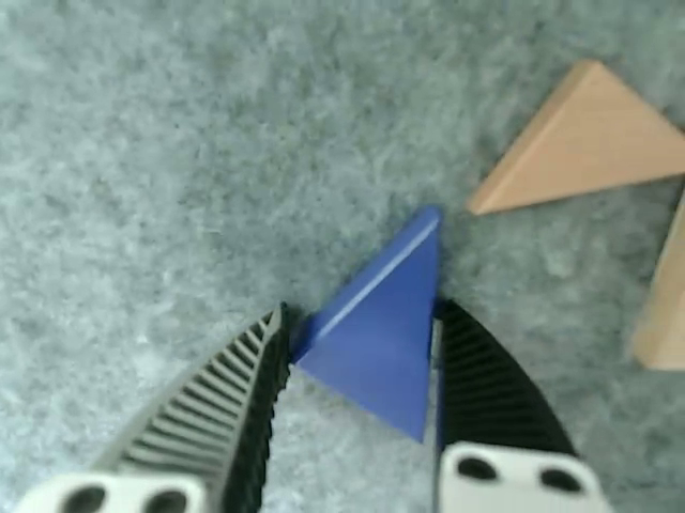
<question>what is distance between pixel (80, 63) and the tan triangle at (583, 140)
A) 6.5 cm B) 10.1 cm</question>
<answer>B</answer>
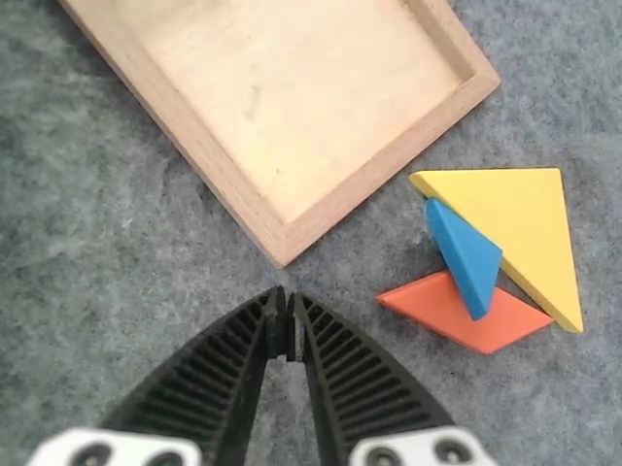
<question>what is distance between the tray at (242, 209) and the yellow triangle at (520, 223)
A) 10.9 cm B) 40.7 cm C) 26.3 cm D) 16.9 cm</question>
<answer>A</answer>
